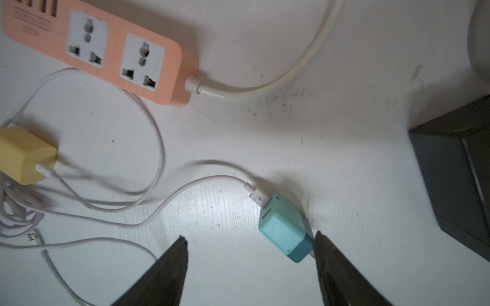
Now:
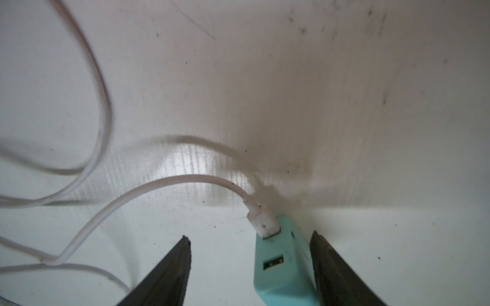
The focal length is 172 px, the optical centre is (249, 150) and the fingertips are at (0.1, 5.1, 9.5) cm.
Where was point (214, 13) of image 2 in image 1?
[214, 111]
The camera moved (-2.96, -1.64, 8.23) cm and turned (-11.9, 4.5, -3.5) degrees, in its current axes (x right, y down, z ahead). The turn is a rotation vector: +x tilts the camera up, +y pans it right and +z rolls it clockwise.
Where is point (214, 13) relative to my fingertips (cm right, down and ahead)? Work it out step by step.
In image 1: (214, 111)
Lens distortion: small
With the camera's turn undone = (214, 111) rotated by (11.9, -4.5, 3.5) degrees = (200, 67)
Shift in y = 67 - 13 = 54 px
Pixels from centre = 67 - 150 = -83 px
Depth = (focal length * move down - pixels from centre * move ahead) / shift = (172 * (-1.64) - (-83) * 8.23) / 54 = (-282.08 - (-683.09)) / 54 = 401.01 / 54 = 7.4 cm
Right of the camera ≈ -1.5 cm
Down from the camera ≈ -5.5 cm
From the fingertips = (right, down, depth) - fingertips = (-1.5, -5.5, 7.4) - (0.1, 5.1, 9.5) = (-1.6, -10.6, -2.1) cm
If I closed now, would that point be between the fingertips? no
